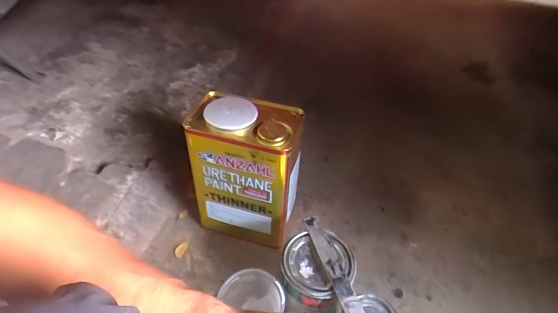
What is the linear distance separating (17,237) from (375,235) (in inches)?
21.70

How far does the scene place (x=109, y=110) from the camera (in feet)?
2.777

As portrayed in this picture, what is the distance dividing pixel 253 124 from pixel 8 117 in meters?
0.650

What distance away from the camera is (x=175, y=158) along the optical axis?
0.739 meters

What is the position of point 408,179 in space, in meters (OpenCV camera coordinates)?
(0.280, 0.049, 0.765)

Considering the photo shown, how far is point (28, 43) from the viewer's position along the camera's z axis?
1.007 metres

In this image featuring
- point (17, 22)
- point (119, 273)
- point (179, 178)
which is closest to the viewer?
point (119, 273)

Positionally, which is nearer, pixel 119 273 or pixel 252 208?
pixel 119 273

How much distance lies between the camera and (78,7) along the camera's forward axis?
1182 mm

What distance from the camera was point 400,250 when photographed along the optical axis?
641 mm

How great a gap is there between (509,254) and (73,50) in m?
1.179

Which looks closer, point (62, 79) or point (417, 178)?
point (417, 178)

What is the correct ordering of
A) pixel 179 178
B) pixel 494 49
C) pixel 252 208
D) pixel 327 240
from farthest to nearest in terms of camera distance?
pixel 494 49 > pixel 179 178 > pixel 252 208 > pixel 327 240

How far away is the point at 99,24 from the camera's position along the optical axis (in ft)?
3.806

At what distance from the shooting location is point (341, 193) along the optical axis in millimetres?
739

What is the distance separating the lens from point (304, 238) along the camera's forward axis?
20.41 inches

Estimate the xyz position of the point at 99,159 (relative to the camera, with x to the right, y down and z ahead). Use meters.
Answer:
(-0.381, 0.007, 0.749)

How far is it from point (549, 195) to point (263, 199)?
0.571 meters

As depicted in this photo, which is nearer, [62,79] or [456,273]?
[456,273]

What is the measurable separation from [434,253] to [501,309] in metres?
0.127

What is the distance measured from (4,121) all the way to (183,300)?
77.0 centimetres

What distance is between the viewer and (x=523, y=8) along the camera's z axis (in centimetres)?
137.4

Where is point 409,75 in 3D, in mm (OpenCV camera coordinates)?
(565, -354, 1534)
